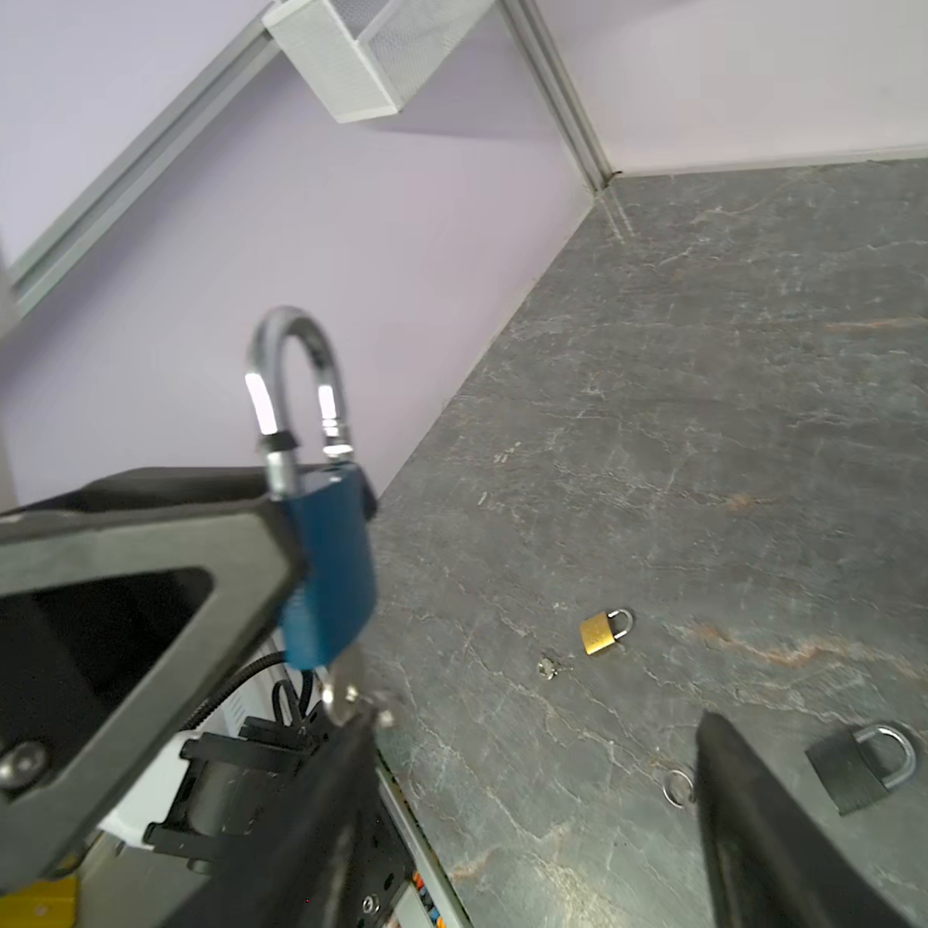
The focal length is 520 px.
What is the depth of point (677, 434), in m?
0.47
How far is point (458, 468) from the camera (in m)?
0.62
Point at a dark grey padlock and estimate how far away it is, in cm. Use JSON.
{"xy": [854, 781], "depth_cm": 28.3}
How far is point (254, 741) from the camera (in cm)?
38.3
